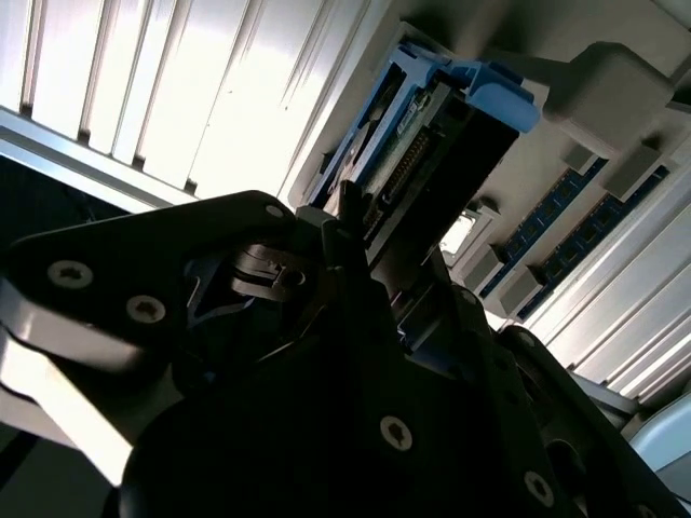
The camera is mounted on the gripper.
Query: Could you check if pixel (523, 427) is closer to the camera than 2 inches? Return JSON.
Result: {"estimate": false}
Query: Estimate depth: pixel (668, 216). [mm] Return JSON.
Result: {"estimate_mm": 309}
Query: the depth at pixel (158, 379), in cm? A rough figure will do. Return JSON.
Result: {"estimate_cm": 7}
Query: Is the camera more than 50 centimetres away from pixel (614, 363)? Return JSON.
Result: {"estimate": false}
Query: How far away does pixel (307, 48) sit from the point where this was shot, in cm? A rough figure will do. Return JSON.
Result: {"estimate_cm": 27}
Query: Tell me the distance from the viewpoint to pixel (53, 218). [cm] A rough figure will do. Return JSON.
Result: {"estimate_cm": 126}
